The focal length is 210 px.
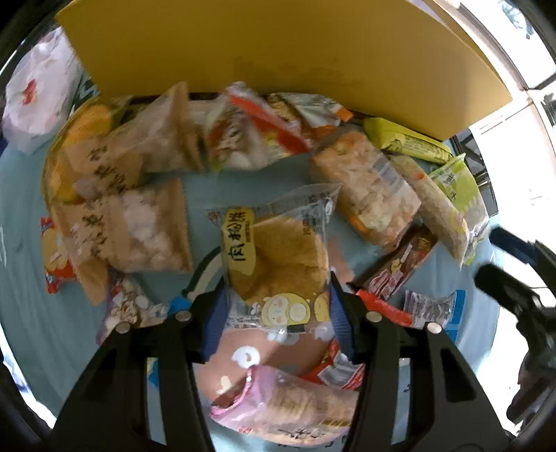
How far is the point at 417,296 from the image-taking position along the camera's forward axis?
0.454 feet

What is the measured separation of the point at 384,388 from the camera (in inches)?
1.62

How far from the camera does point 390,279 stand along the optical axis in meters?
0.13

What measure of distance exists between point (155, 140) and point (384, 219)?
0.14 meters

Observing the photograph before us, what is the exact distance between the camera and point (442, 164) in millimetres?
165

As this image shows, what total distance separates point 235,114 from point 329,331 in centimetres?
14.4

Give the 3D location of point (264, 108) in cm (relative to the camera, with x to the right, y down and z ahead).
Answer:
(-0.6, -4.8, 8.2)

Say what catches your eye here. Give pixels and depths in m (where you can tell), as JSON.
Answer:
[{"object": "brown bar", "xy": [400, 267], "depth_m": 0.134}, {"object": "clear bun pack", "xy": [278, 249]}, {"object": "red wrapper", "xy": [378, 305], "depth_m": 0.122}, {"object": "clear rice-cracker pack", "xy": [364, 188]}, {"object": "pink cracker bag", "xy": [288, 406], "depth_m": 0.089}, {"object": "yellow box", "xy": [285, 51], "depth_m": 0.092}]

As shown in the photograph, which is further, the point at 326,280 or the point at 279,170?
the point at 279,170

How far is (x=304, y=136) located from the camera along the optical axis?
0.445 ft

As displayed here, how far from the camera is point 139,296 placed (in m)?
0.10

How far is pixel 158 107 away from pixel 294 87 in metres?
0.09

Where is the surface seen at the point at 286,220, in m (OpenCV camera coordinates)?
(0.004, -0.001, 0.104)

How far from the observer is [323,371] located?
0.11 metres

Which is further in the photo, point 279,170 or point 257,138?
point 279,170

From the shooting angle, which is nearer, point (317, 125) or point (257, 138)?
point (257, 138)

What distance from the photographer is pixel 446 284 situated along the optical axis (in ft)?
0.51

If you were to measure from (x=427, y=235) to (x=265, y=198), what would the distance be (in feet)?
0.43
